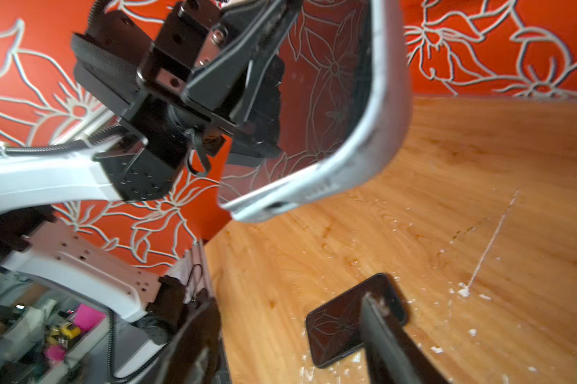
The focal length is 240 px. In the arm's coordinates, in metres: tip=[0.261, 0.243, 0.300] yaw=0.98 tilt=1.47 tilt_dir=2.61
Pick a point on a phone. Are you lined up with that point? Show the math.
Phone: at (331, 322)
Where the gripper would land, going straight down: below the picture
Offset right in the picture: about -0.094 m
Offset up in the picture: about 0.132 m
Picture right, in the arm's axes = (cos(yaw), sin(yaw)) = (cos(0.98), sin(0.98)) = (0.557, 0.830)
Picture up, in the arm's axes = (-sin(yaw), cos(yaw)) = (-0.830, 0.557)
Move = offset right * picture right + offset up * picture up = -0.094 * (0.557, 0.830) + 0.132 * (-0.830, 0.557) = (-0.162, -0.004) m
Goal = tip + move = (0.261, 0.243) + (-0.162, -0.004) = (0.099, 0.239) m
Distance to move = sqrt((-0.162)^2 + (-0.004)^2) = 0.162 m
Lined up (within 0.02 m)? 0.162 >= 0.02, so no
